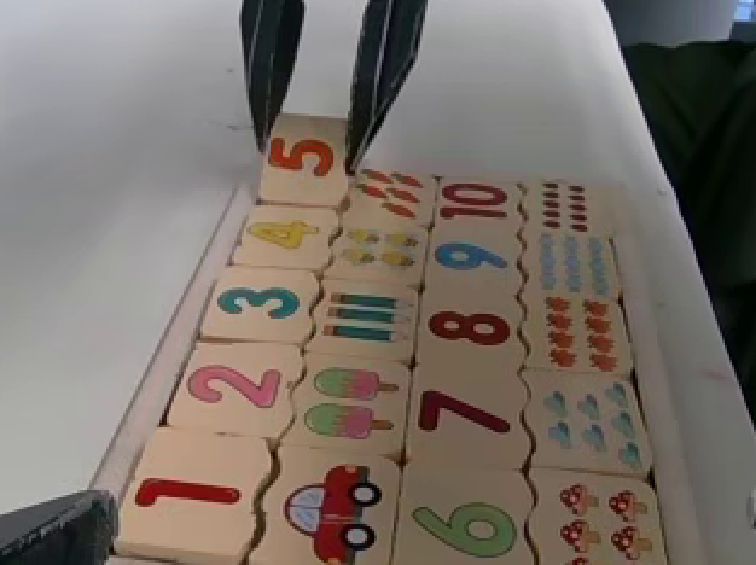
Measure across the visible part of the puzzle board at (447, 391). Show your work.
Physical span ≈ 13.0 cm
Opposite edges: (157, 355), (675, 421)
Span in the image = √((675 − 157)² + (421 − 355)²) = 522 px
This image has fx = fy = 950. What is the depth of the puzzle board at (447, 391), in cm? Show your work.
Depth = focal length × physical span ÷ span in the image = 950 × 13.0 ÷ 522 = 23.7 cm
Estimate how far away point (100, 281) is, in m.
0.27
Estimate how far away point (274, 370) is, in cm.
23.5
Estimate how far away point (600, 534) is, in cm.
19.9
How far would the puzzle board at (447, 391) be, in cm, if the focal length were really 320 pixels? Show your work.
Depth = focal length × physical span ÷ span in the image = 320 × 13.0 ÷ 522 = 8.0 cm
